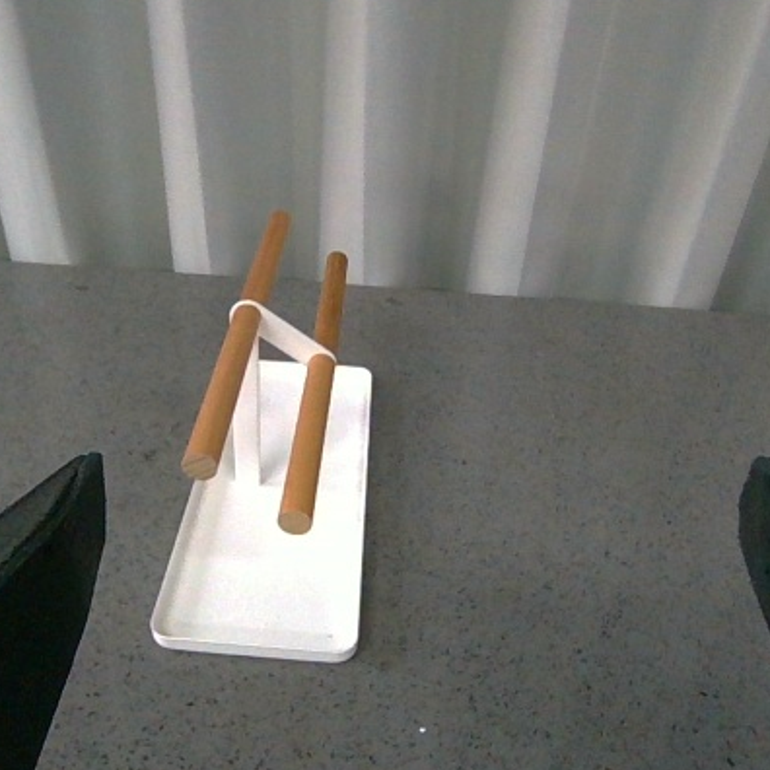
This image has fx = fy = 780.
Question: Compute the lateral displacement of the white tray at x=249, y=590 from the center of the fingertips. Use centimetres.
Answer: 6.0 cm to the left

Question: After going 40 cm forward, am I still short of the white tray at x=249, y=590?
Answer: no

